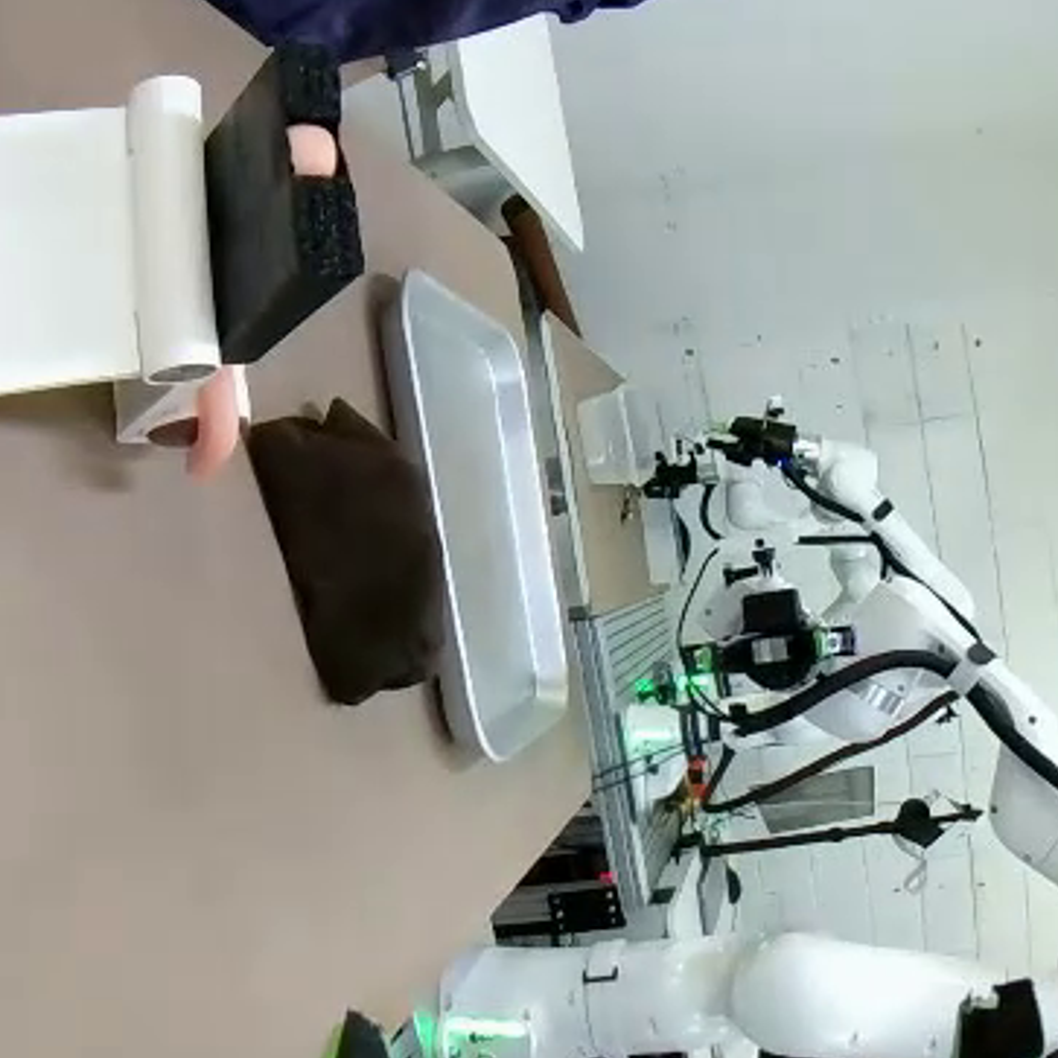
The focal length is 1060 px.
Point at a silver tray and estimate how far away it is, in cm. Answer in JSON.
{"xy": [456, 368], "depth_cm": 84.6}
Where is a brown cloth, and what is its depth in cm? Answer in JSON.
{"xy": [345, 499], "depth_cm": 53.9}
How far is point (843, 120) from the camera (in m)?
3.424
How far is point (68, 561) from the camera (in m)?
0.363
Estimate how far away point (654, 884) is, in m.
2.333
